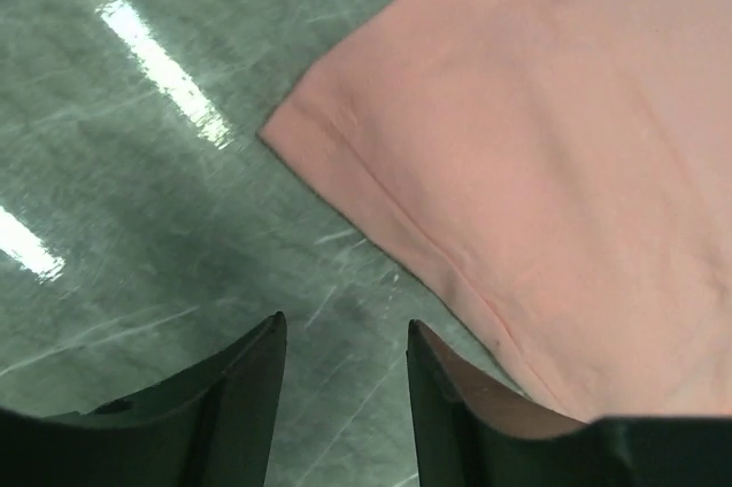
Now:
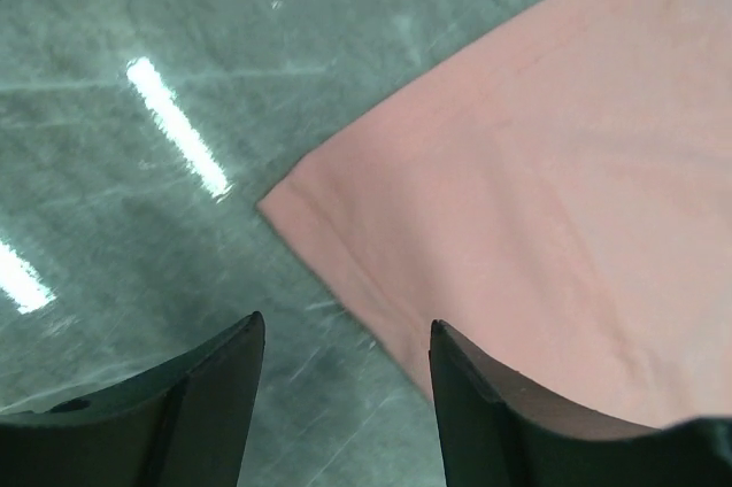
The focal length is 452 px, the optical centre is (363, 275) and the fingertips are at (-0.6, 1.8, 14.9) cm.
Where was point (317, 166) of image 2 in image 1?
[327, 79]
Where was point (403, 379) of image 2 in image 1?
[446, 314]
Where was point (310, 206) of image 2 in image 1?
[324, 129]
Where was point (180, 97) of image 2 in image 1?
out of view
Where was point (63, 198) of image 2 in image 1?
[3, 125]
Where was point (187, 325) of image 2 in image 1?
[180, 272]
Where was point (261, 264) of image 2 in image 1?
[258, 193]
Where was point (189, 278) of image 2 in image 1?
[174, 216]
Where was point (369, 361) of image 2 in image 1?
[393, 297]
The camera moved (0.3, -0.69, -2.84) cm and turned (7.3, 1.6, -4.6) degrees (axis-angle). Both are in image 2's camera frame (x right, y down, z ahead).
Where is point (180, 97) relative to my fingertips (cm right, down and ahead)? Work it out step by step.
Match in image 1: out of view, so can't triangulate
Estimated depth ≈ 16.5 cm
Right of the camera ≈ -6.8 cm
Down from the camera ≈ -6.6 cm
Offset = (right, down, depth) − fingertips = (-6.8, -6.6, 16.5) − (-0.6, 1.8, 14.9) = (-6.2, -8.4, 1.6) cm
Would the fingertips close on that exact spot? no
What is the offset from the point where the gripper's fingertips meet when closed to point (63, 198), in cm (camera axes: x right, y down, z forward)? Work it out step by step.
Match in image 1: (3, 125)
Lens distortion: small
Without the rotation = (3, 125) rotated by (-7.3, -1.6, 4.6) degrees = (7, 156)
Parallax in x = 7 − 63 = -56 px
Pixels from centre = 7 − 363 = -356 px
Depth = (focal length × move right − pixels from centre × move ahead) ÷ parallax = (452 × 0.3 − (-356) × (-2.84)) ÷ (-56) = (135.6 − 1011.04) ÷ (-56) = -875.44 ÷ (-56) = 15.6 cm
Right of the camera ≈ -10.5 cm
Down from the camera ≈ -2.7 cm
Offset = (right, down, depth) − fingertips = (-10.5, -2.7, 15.6) − (-0.6, 1.8, 14.9) = (-9.9, -4.5, 0.7) cm
Would the fingertips close on that exact spot? no
